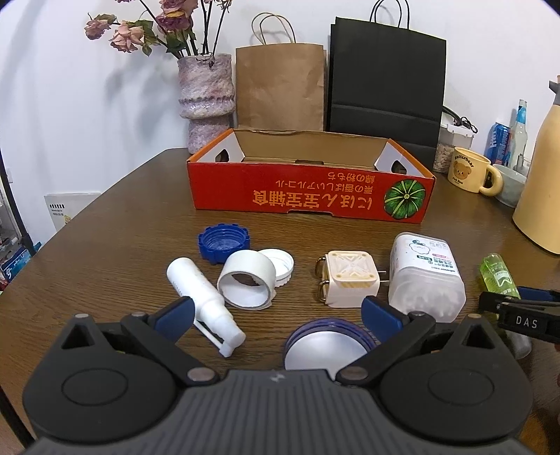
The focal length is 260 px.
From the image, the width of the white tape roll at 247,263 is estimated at 1.7 inches.
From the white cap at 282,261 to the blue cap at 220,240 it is 2.9 inches.
